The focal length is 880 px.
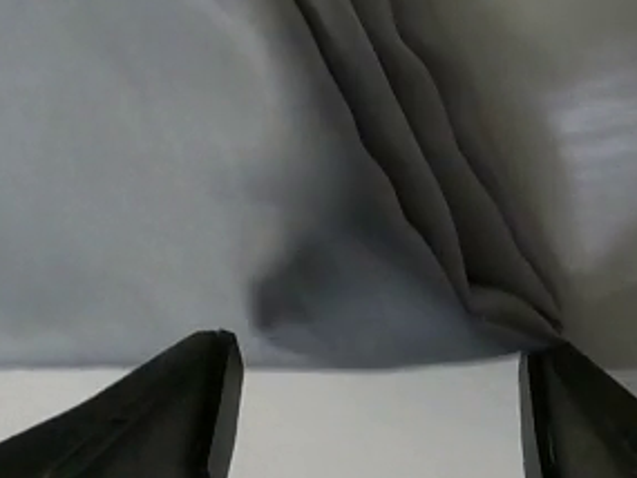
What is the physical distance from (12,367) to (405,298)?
0.494ft

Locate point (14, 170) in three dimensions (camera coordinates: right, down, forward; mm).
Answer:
(-61, -14, 186)

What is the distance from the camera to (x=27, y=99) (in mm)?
167

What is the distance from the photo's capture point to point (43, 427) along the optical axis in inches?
4.10

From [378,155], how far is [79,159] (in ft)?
0.225

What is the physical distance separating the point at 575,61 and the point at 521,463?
89 millimetres

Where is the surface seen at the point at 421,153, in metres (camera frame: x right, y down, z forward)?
(0.015, -0.012, 0.126)

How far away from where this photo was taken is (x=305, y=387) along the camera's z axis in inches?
7.34

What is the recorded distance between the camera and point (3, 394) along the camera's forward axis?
28.0 cm

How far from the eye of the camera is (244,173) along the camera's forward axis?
0.479 ft

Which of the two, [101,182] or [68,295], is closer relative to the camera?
[101,182]

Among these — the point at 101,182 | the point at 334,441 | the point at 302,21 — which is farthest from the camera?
the point at 334,441

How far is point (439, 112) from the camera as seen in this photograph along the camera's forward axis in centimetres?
12.0

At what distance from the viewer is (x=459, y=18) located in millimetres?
109

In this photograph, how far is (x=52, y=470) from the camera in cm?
9.0

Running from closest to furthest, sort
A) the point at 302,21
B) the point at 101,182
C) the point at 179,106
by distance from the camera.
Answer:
the point at 302,21, the point at 179,106, the point at 101,182

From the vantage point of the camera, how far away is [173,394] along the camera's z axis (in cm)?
11.9

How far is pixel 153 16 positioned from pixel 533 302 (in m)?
0.073

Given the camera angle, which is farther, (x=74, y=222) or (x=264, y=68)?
(x=74, y=222)

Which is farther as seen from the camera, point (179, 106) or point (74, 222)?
point (74, 222)

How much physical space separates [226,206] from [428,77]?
0.050 meters

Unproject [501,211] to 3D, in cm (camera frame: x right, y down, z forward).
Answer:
(2.7, -0.4, 12.6)
